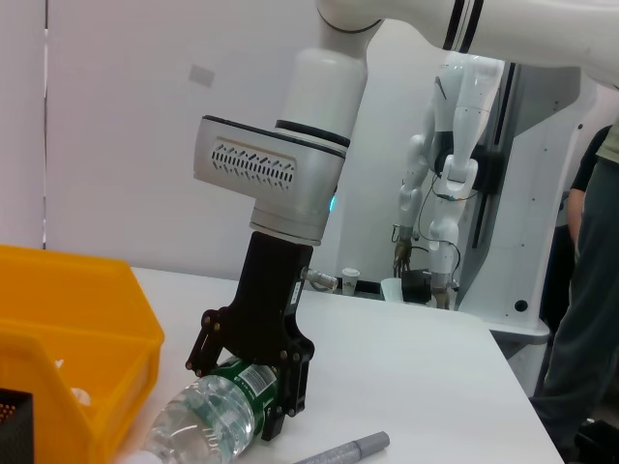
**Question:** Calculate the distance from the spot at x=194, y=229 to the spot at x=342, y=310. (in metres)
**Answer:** roughly 0.224 metres

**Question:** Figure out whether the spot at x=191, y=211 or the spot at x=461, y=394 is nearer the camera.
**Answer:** Looks like the spot at x=461, y=394.

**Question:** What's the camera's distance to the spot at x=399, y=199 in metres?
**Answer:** 2.347 metres, roughly.

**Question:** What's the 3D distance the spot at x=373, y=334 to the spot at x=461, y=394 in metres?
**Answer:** Looks like 0.133 metres.

